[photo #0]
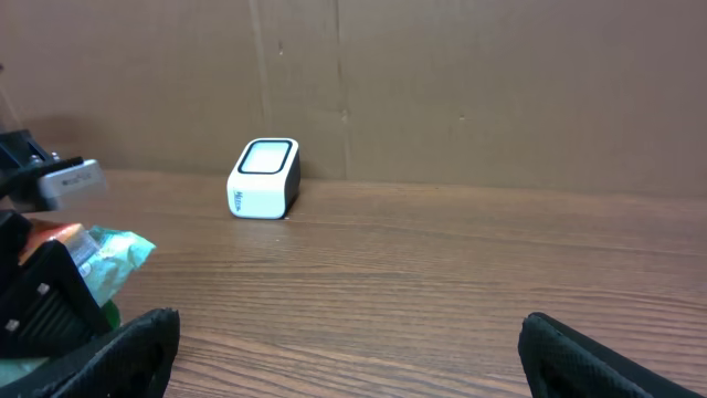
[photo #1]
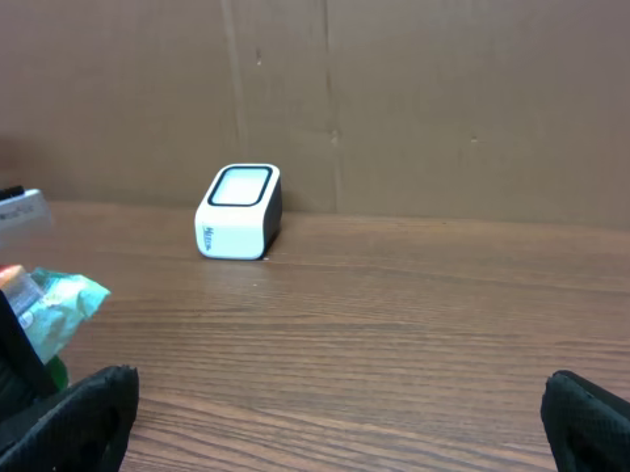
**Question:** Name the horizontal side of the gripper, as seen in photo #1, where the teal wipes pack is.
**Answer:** left

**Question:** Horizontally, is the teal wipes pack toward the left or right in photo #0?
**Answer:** left

